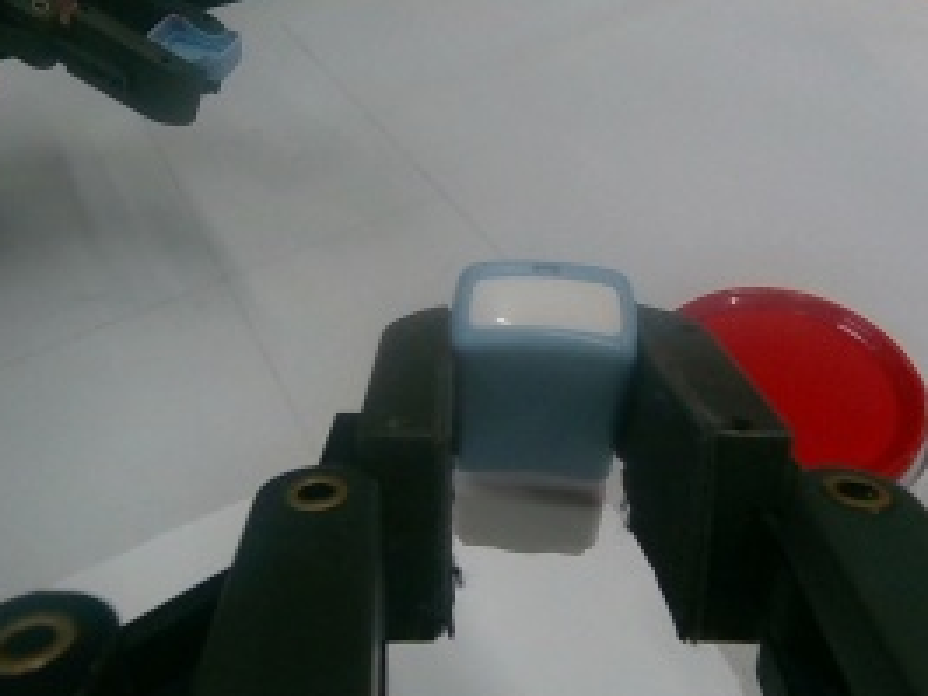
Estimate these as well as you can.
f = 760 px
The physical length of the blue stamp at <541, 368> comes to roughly 3 cm.
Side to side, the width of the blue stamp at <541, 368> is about 2 cm.
